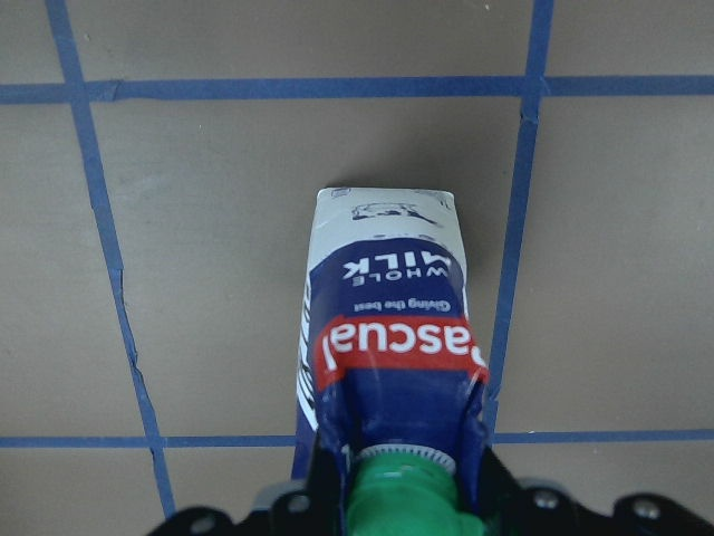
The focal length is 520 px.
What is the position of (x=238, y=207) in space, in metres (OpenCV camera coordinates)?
(-0.072, -0.033, 0.295)

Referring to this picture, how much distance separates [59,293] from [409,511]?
0.28 m

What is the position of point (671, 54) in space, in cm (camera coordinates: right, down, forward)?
(15.6, -10.7, 26.1)

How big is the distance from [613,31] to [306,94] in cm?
15.7

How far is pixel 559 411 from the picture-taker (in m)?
0.36

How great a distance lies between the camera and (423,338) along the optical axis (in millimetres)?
150

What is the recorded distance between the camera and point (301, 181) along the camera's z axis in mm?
289

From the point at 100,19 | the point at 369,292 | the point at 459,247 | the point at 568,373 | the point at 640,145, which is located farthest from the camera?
the point at 568,373

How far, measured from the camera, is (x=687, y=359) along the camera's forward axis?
1.119 ft

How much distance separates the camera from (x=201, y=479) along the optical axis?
38.7 cm

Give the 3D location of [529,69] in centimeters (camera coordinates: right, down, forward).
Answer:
(8.5, -10.0, 26.4)

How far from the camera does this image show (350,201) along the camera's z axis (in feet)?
0.78

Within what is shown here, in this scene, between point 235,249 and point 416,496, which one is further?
point 235,249

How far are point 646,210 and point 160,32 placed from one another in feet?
0.92

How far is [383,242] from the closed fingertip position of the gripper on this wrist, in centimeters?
7.5

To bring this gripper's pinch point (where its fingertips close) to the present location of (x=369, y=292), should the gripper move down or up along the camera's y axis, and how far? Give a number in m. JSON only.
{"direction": "up", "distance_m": 0.051}

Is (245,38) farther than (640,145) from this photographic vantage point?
No

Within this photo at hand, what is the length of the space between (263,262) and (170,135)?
0.09 m

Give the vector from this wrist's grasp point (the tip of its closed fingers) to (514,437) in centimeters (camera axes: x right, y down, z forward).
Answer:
(9.8, 6.4, 21.0)

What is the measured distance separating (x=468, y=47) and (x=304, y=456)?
0.21m

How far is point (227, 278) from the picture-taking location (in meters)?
0.31

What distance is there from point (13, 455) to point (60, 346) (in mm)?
112

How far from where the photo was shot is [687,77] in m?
0.27

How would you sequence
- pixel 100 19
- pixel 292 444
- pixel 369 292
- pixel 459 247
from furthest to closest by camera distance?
pixel 292 444, pixel 100 19, pixel 459 247, pixel 369 292

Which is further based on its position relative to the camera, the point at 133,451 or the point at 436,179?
the point at 133,451

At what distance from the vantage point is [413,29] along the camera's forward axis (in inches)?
10.07

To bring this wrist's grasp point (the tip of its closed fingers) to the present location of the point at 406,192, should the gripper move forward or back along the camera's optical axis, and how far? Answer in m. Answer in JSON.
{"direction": "forward", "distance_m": 0.096}
